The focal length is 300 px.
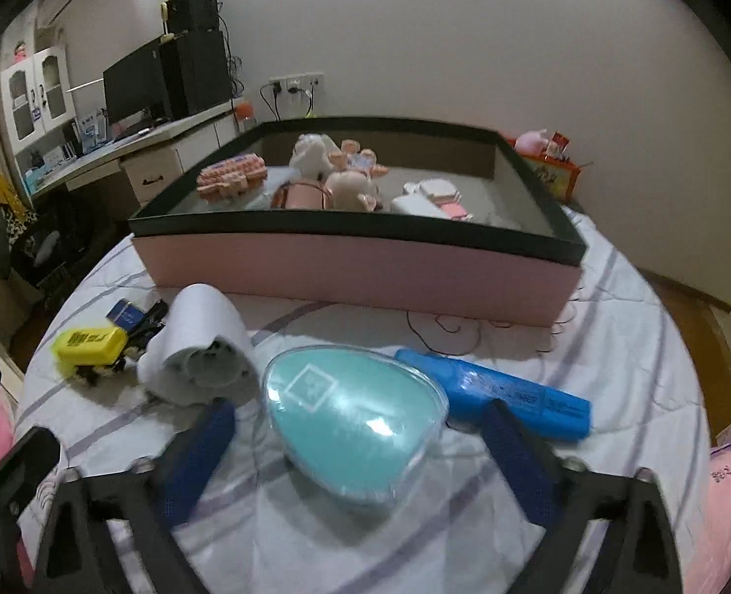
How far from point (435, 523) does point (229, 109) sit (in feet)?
4.566

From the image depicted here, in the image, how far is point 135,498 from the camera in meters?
0.044

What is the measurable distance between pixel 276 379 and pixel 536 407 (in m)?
0.110

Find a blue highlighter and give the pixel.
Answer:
(501, 393)

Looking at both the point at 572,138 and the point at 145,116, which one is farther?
the point at 145,116

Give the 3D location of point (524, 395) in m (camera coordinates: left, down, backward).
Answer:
(-0.070, 0.042, -0.115)

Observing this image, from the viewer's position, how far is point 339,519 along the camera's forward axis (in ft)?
0.301

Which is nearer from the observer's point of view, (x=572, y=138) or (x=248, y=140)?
(x=248, y=140)

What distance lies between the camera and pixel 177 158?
0.796m

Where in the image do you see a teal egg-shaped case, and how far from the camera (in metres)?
(352, 417), 0.097 metres

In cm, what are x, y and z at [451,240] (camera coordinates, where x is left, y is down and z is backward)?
(-4.0, -2.6, -13.4)

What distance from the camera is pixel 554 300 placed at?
144 millimetres

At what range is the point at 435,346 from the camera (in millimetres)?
150

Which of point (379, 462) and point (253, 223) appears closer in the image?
point (379, 462)

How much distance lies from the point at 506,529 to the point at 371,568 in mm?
55

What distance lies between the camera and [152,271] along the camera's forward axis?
180mm

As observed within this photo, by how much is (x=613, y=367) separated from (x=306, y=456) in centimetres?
17.3

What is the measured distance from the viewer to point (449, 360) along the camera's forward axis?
13.0 centimetres

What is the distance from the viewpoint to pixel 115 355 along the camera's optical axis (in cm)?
11.5

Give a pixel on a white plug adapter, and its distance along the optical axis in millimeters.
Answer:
(199, 344), 97 millimeters
